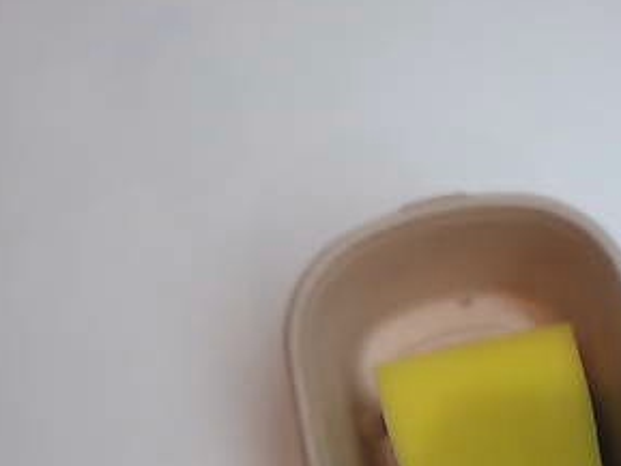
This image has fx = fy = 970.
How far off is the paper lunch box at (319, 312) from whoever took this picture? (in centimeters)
32.4 cm
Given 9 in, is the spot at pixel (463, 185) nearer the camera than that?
no
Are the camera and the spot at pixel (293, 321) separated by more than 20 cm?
yes
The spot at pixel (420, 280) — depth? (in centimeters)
34.3 cm
